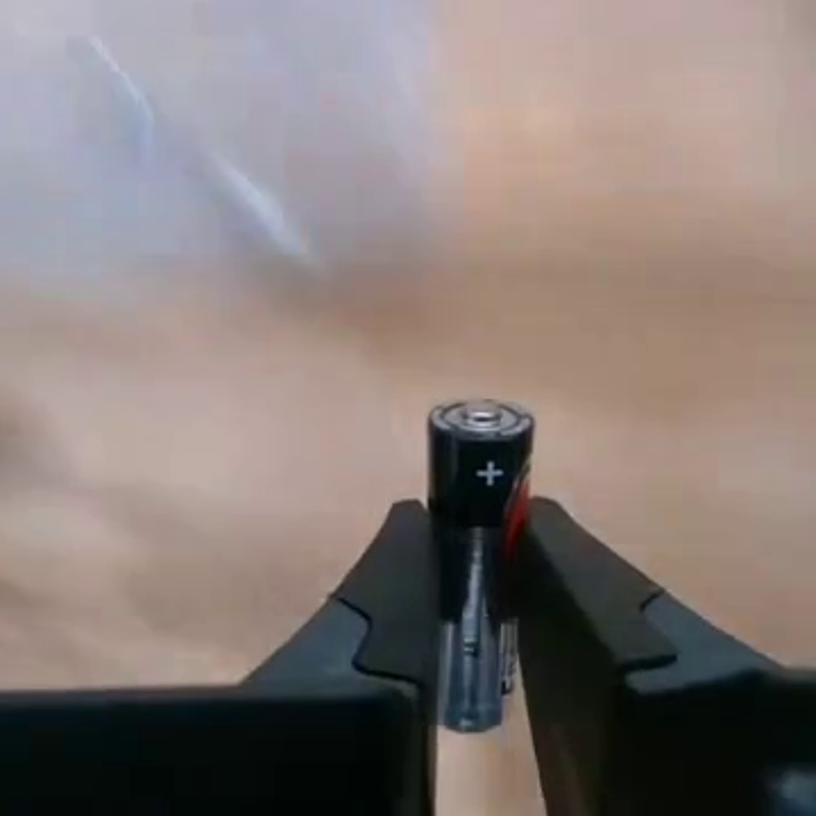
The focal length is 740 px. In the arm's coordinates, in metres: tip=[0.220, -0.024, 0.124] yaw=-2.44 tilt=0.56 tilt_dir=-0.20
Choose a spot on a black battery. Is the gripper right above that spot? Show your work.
Black battery: pixel (479, 454)
Going straight down, the gripper lands at: (594, 499)
Offset right in the picture ~ 0.006 m (as if seen from straight overhead; perspective puts the point's pixel left of the landing spot)
Offset up in the picture ~ 0.012 m
Picture right, in the arm's axes = (cos(yaw), sin(yaw)) = (cos(-2.44), sin(-2.44)) = (-0.764, -0.645)
Picture up, in the arm's axes = (-sin(yaw), cos(yaw)) = (0.645, -0.764)
Move = offset right * picture right + offset up * picture up = 0.006 * (-0.764, -0.645) + 0.012 * (0.645, -0.764) = (0.003, -0.013) m
New position = tip + move = (0.220, -0.024) + (0.003, -0.013) = (0.223, -0.037) m
Distance to move = sqrt(0.003**2 + (-0.013)**2) = 0.013 m
Lined up (within 0.02 m)? 0.013 < 0.02, so yes
